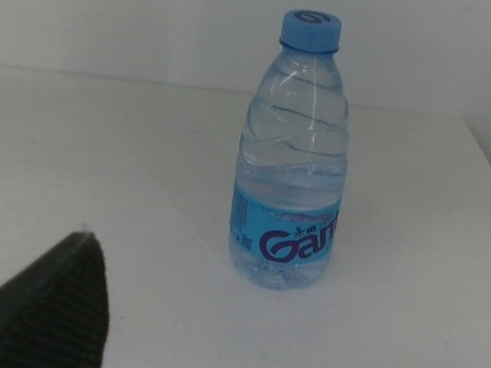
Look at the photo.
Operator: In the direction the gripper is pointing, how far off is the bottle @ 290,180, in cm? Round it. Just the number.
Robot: 22
